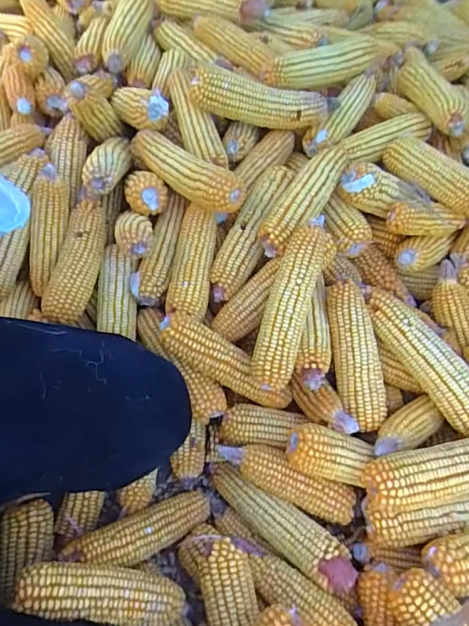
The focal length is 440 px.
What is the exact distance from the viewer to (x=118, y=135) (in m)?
0.721

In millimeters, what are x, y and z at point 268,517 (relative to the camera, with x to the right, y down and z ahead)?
(39, 235, 505)

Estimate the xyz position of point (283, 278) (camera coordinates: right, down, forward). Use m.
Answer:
(0.057, -0.040, 0.513)

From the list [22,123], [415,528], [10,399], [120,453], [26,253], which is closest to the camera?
[10,399]

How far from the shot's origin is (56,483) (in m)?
0.409

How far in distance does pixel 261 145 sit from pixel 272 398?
1.246ft

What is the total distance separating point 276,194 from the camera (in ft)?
1.924

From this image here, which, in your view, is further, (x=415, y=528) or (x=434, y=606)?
(x=415, y=528)

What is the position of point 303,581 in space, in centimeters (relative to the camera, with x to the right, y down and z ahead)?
(7.2, 28.3, 46.3)

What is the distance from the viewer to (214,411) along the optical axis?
21.66 inches

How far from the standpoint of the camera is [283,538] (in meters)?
0.489

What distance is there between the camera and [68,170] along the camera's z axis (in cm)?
66.2

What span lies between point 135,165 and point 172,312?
284 mm

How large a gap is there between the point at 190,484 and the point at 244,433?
0.360 ft

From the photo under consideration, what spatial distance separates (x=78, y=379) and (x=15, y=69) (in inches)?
22.28

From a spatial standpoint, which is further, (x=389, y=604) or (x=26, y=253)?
(x=26, y=253)

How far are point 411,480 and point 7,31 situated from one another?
1.053 meters

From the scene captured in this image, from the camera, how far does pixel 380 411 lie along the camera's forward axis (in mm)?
534

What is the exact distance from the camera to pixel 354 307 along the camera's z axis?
1.779 feet

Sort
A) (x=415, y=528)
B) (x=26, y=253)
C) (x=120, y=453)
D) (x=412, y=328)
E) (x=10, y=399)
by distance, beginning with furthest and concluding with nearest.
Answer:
(x=26, y=253) > (x=412, y=328) > (x=415, y=528) > (x=120, y=453) > (x=10, y=399)

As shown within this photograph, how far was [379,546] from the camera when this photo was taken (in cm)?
49.8

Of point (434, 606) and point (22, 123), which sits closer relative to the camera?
point (434, 606)

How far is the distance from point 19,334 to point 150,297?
7.99 inches
